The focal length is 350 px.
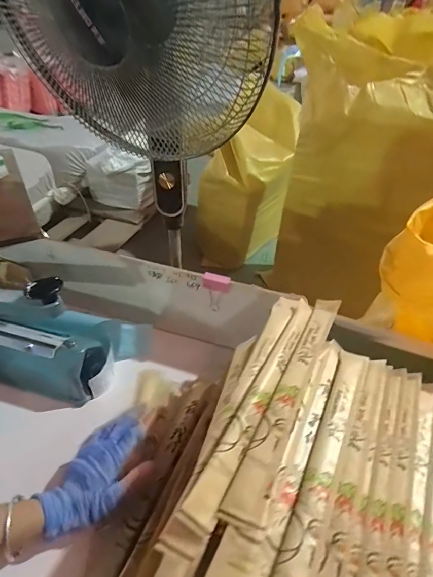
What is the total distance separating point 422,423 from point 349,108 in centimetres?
86.4

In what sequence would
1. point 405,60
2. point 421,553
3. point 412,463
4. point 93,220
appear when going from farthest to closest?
point 93,220 → point 405,60 → point 412,463 → point 421,553

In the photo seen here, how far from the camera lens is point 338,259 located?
1.220 metres

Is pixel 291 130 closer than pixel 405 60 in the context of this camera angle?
No

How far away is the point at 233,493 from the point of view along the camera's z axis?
283 millimetres

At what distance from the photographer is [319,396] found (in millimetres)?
355

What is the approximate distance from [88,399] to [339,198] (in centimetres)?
95.3

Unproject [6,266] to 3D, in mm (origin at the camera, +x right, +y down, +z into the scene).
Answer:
(-392, -40, 657)

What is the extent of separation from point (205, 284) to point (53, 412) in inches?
11.61

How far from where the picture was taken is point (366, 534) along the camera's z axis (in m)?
0.270

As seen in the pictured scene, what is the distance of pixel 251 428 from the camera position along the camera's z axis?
0.323m

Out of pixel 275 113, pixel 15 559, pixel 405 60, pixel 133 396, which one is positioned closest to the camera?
pixel 15 559

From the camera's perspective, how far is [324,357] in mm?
386

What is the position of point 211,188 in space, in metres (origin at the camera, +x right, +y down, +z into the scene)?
(-0.022, -0.407, 1.427)

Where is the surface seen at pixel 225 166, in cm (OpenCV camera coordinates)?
(3.6, -46.7, 134.4)

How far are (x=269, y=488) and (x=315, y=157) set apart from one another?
99.9 cm

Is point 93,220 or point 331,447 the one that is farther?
point 93,220

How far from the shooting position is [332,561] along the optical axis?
255 millimetres

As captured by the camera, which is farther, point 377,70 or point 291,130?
point 291,130

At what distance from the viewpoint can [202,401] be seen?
495 mm

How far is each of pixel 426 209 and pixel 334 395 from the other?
0.823 feet

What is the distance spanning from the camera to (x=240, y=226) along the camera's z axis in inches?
57.11

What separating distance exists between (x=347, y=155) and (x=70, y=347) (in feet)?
3.030
